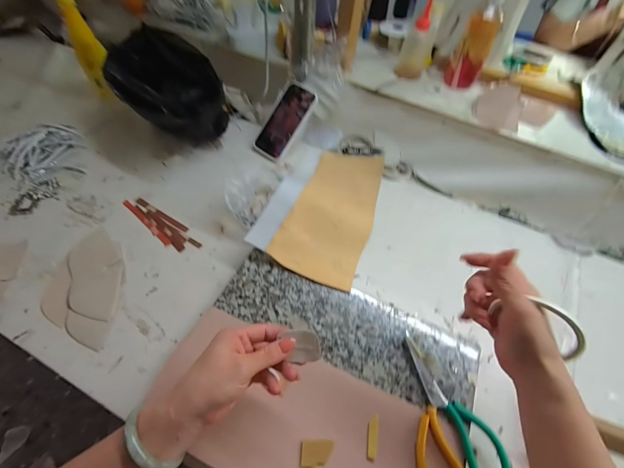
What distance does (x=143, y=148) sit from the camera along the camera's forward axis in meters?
0.691

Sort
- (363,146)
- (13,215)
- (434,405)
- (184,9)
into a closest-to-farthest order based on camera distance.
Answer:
(434,405), (13,215), (363,146), (184,9)

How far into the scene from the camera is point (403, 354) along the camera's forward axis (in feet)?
1.358

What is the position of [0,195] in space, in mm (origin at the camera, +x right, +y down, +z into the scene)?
(-601, -73, 575)

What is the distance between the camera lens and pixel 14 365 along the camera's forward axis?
1.034 meters

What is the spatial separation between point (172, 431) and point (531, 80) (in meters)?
0.938

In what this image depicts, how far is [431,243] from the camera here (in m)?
0.570

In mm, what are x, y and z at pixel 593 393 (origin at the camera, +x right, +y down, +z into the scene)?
(409, 231, 426)

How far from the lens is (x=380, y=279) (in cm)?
51.2

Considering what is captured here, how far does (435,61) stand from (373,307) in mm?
683

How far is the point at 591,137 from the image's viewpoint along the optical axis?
62.9 centimetres

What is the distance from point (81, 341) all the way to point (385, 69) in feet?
2.713

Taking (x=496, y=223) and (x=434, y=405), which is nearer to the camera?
(x=434, y=405)

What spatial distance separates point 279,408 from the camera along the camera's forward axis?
37.6cm

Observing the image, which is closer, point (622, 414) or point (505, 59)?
point (622, 414)

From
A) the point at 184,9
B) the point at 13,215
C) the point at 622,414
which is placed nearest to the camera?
the point at 622,414

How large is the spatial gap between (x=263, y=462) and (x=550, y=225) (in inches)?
27.21

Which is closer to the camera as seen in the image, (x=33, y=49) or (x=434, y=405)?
(x=434, y=405)

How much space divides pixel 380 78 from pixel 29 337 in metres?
0.819

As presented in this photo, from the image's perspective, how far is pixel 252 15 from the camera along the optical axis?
0.817 m

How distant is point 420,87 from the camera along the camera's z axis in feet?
2.335

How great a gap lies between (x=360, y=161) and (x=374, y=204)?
0.132 metres

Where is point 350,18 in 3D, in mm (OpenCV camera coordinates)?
(83, -465, 655)
